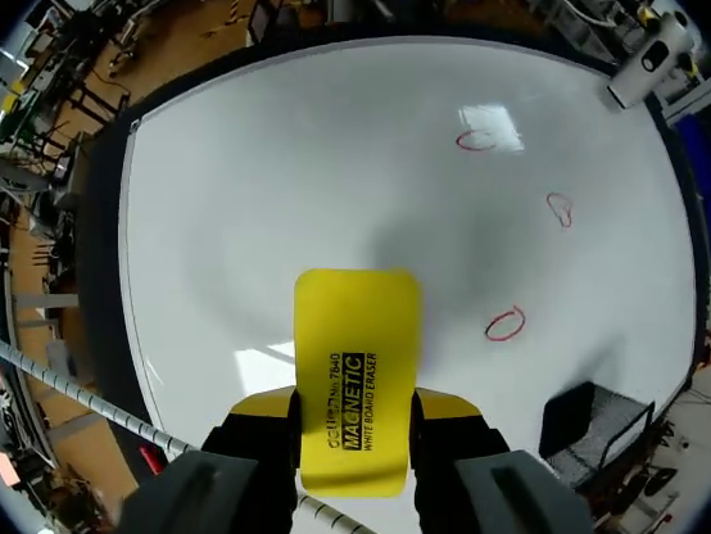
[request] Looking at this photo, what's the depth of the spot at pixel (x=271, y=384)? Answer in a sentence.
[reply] The camera's distance to the spot at pixel (x=271, y=384) comes out to 20.0 cm.
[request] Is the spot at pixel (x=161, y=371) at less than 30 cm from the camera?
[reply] yes
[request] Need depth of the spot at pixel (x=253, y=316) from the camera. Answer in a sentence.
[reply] The spot at pixel (x=253, y=316) has a depth from the camera of 20.5 cm.
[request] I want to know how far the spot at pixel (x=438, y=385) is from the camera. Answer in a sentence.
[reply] The spot at pixel (x=438, y=385) is at a depth of 19.5 cm.
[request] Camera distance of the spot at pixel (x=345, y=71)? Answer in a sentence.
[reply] The spot at pixel (x=345, y=71) lies at roughly 22.1 cm from the camera.
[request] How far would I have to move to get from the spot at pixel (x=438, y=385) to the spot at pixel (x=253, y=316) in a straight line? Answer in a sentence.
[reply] The distance from the spot at pixel (x=438, y=385) to the spot at pixel (x=253, y=316) is 15.9 cm.
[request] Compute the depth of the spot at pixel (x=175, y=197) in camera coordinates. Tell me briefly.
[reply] The depth of the spot at pixel (x=175, y=197) is 21.6 cm.
